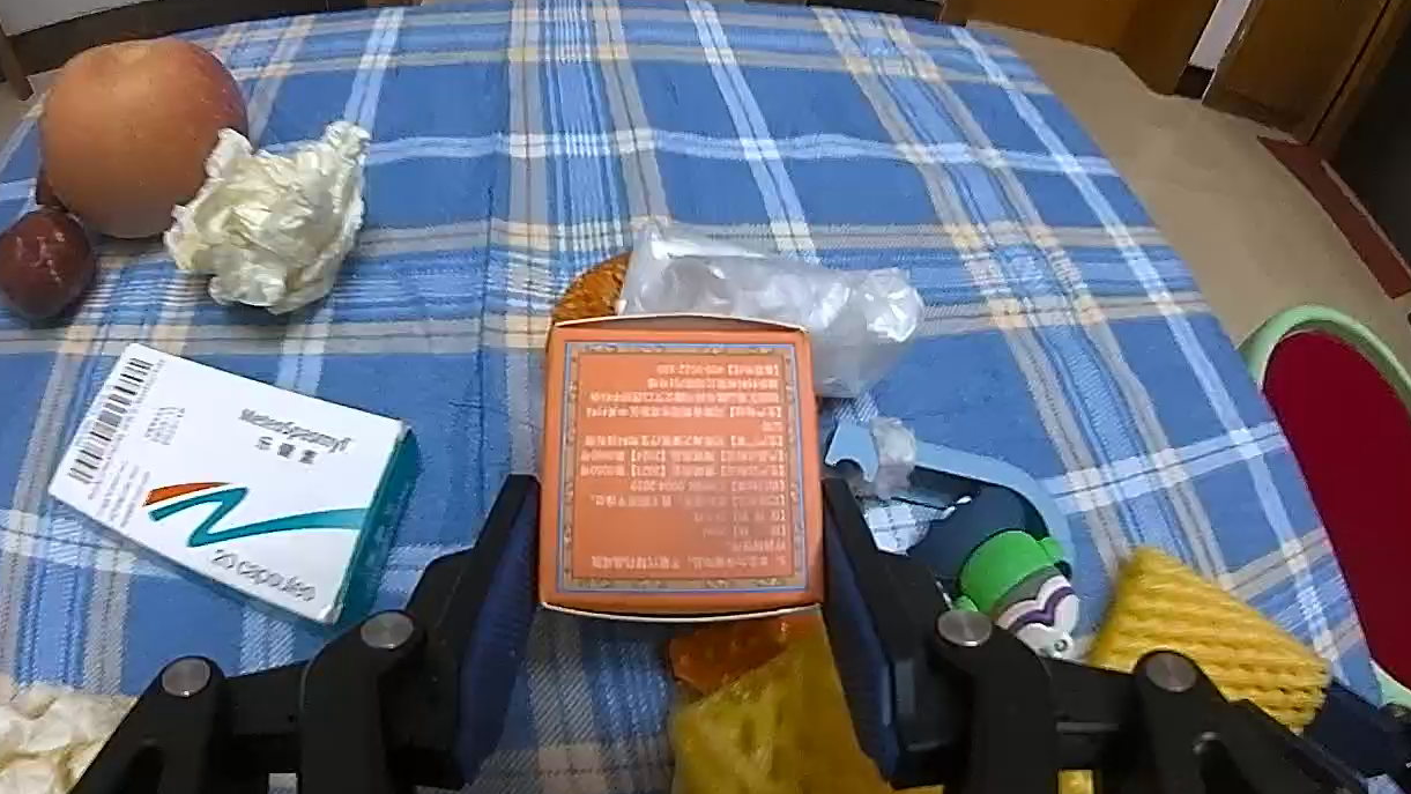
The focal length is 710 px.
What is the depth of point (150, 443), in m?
0.131
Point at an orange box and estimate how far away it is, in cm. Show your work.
Pixel: (680, 468)
Opposite edges: (680, 317), (680, 617)
Size in pixels = 617 − 317 = 300 px
True size ≈ 4.8 cm
Depth = focal length × true size / size in pixels = 710 × 4.8 / 300 = 11.4 cm
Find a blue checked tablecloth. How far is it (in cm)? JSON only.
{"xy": [579, 127], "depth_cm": 25.5}
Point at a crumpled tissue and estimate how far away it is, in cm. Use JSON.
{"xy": [273, 220], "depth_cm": 15.3}
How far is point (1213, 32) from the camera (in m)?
1.671
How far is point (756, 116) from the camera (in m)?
0.275
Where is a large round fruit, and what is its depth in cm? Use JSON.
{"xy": [140, 139], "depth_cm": 16.2}
